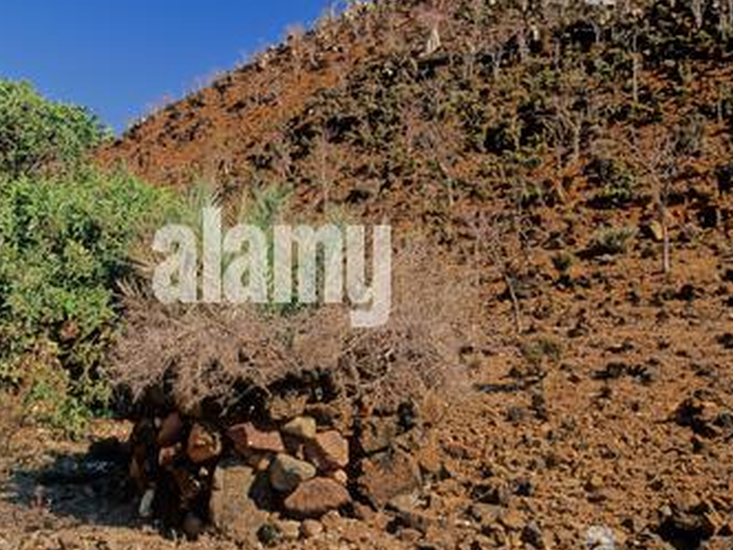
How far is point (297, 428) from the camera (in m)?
4.992
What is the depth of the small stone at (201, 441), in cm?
514.1
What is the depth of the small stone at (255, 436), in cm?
500.4
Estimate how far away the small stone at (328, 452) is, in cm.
498.4
